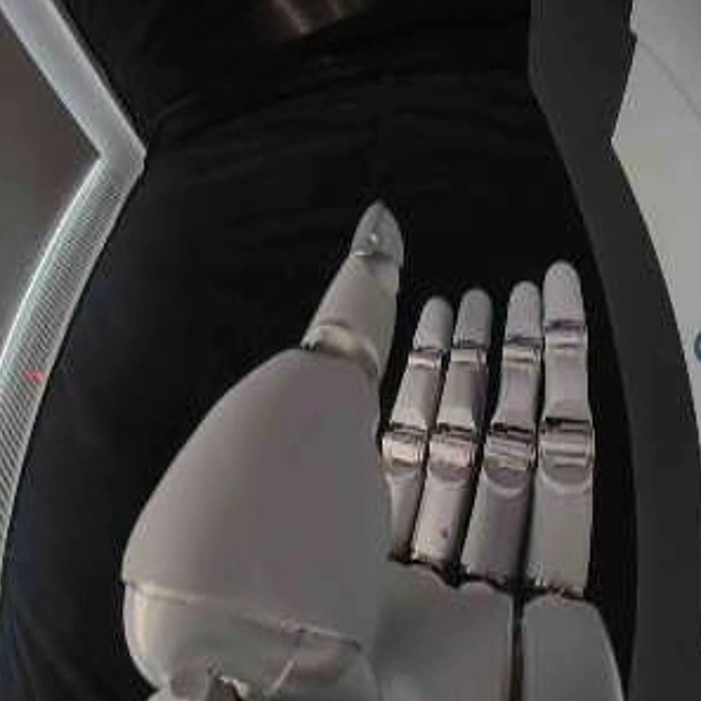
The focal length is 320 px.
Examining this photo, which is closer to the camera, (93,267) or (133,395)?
(133,395)

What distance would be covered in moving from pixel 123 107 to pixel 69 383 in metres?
1.186

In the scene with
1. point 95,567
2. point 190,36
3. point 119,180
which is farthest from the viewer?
point 119,180

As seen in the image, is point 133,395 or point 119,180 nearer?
point 133,395

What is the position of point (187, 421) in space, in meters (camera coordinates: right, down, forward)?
(-0.430, 0.146, 0.777)

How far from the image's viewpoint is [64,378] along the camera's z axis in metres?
1.102

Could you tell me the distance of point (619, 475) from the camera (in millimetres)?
416

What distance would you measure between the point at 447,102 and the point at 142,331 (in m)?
1.157

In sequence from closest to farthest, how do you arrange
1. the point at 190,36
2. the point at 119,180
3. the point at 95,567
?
the point at 95,567, the point at 190,36, the point at 119,180

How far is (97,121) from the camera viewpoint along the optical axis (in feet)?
4.049

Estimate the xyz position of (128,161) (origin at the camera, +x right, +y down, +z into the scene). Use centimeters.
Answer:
(-120.6, -85.0, 141.6)

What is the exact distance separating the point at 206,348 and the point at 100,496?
0.554m

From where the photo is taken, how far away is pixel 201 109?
1.272 m

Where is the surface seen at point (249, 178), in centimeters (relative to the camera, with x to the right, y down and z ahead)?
(-35.2, -48.8, 104.2)

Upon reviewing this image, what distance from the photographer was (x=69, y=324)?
124.8 cm

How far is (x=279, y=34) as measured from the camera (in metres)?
0.969

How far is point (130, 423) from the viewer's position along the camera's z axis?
0.853m

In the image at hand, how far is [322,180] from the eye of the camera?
2.969ft

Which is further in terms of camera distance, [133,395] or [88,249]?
[88,249]

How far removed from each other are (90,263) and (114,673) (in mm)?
1496

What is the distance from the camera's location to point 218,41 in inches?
40.00

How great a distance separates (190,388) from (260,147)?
747 mm

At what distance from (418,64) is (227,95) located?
2.689 feet
